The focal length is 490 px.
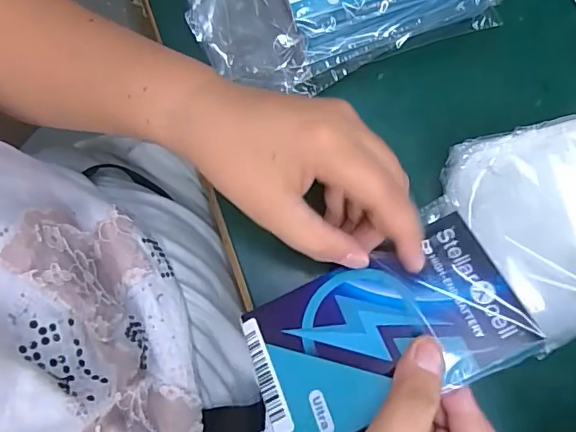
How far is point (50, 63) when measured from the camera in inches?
10.50

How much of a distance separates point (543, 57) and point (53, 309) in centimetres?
34.5

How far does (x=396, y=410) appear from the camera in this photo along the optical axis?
0.220 m

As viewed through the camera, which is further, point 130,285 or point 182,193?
point 182,193

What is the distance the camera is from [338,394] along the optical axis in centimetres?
24.5

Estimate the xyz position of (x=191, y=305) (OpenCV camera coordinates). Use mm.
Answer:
(-69, 62, 366)

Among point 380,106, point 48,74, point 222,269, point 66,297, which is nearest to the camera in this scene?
point 66,297

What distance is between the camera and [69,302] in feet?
0.786

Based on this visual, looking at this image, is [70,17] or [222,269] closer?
[70,17]

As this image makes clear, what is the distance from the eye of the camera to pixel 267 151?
8.94 inches

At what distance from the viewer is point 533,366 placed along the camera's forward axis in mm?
300

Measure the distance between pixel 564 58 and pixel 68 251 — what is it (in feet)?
1.128

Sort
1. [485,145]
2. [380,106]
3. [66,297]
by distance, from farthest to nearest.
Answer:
[380,106]
[485,145]
[66,297]

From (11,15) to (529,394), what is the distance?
1.203 ft

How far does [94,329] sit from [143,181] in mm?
189

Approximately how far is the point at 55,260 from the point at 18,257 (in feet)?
0.068

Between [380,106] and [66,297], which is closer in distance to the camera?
[66,297]

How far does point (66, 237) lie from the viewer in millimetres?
253

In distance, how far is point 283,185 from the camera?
0.235 m

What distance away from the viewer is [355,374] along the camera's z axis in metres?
0.246

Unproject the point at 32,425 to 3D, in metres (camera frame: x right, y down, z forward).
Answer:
(-0.093, 0.075, 0.194)

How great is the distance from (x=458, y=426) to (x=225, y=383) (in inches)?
7.11

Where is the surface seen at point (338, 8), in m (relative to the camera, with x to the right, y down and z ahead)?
(0.030, -0.121, 0.275)
